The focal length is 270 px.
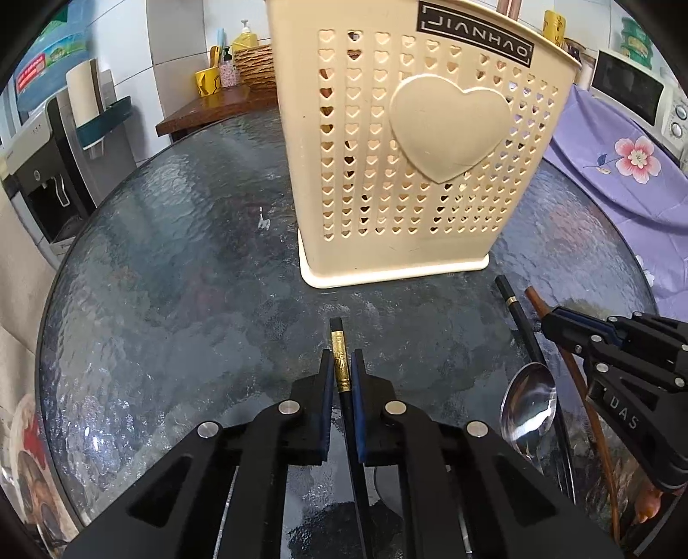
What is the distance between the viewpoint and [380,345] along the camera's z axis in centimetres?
13.8

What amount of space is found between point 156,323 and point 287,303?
0.093 m

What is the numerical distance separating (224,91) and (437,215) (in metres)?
0.914

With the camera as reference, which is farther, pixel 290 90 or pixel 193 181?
pixel 193 181

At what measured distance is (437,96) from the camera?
0.072 metres

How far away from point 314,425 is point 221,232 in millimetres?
172

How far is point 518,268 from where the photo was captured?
0.175 metres

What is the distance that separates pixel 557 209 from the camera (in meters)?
0.239

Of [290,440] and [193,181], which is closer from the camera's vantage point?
[290,440]

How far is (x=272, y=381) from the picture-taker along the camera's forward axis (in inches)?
4.93

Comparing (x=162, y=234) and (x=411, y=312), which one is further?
(x=162, y=234)

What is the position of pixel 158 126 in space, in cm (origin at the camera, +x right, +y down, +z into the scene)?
(-49.7, -43.7, 47.2)

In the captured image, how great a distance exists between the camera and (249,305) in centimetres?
15.2

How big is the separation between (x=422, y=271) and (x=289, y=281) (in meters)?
0.084

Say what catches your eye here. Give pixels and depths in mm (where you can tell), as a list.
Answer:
- water dispenser [47,163]
- glass table [171,266]
- cream perforated utensil holder [409,141]: 89 mm
- microwave [636,90]
- gold band [340,365]

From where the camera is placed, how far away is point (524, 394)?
0.098m

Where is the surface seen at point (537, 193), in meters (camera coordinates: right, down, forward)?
(0.249, -0.124, 0.255)

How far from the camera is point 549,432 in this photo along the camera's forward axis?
0.100 m
